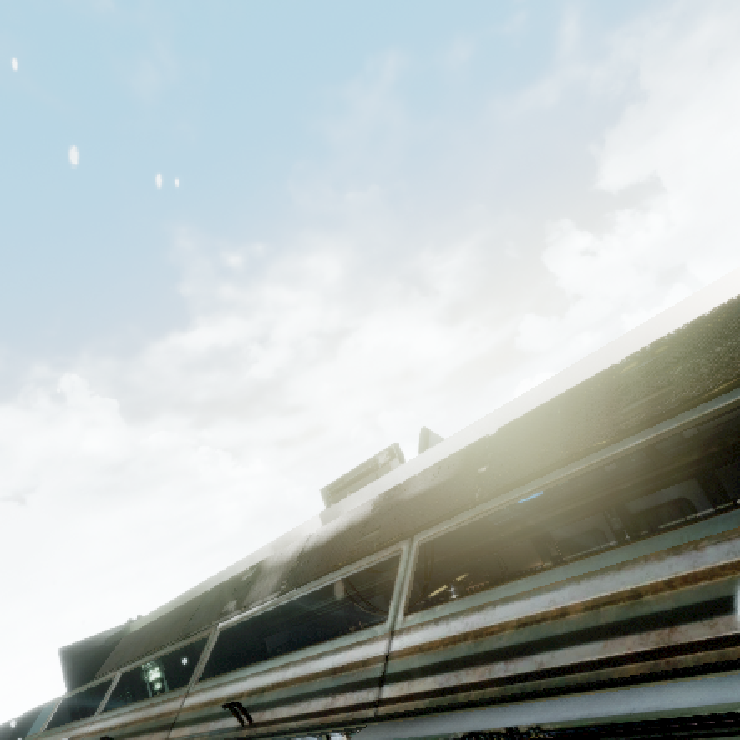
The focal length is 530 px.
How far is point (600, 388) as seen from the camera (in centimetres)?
461

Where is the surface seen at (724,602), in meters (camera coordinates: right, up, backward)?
(1.45, -0.95, -2.06)

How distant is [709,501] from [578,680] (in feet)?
27.2

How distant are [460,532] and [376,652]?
752 centimetres

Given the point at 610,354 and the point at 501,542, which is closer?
the point at 610,354

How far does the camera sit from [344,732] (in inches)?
132

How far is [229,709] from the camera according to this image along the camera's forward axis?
461cm

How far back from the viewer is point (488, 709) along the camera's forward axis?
2631 millimetres

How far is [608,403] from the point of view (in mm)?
4344

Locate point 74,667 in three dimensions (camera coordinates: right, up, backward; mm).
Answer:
(-7599, -7768, -14422)

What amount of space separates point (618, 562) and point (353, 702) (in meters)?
2.13

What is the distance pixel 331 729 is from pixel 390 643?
0.64 metres

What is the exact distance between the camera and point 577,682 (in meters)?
2.37

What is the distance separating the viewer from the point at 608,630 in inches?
94.4

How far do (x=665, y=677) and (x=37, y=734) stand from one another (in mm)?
13028

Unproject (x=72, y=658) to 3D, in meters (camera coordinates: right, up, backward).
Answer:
(-7.67, -7.58, -14.48)

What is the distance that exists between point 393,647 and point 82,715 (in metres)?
14.5

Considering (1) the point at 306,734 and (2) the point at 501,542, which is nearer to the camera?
(1) the point at 306,734

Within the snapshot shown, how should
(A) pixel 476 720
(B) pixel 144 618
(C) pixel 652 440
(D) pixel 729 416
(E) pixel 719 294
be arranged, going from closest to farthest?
(A) pixel 476 720 < (C) pixel 652 440 < (E) pixel 719 294 < (D) pixel 729 416 < (B) pixel 144 618

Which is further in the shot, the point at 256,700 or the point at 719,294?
the point at 256,700

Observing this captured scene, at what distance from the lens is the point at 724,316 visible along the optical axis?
396 centimetres

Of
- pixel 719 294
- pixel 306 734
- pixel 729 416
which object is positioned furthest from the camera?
pixel 729 416

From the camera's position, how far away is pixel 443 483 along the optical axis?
571 centimetres
